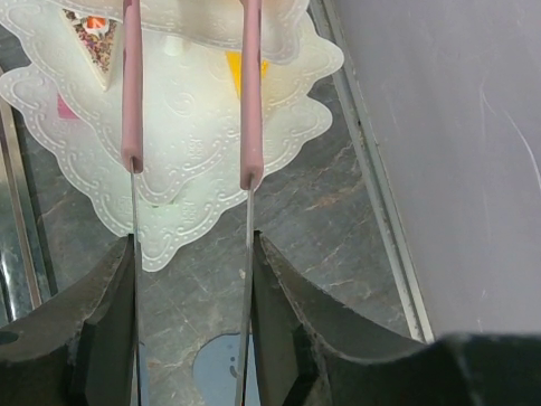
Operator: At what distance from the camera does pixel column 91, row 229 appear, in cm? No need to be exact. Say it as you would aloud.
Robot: Forty-five centimetres.
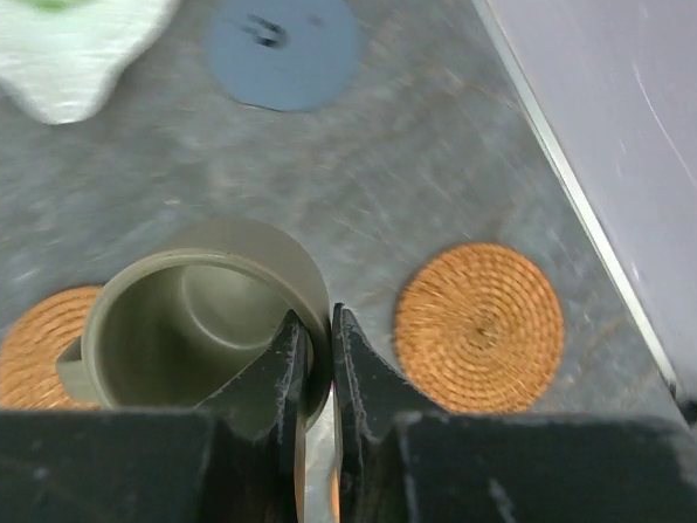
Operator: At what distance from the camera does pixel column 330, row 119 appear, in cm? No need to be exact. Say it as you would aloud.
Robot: Twenty-nine centimetres.
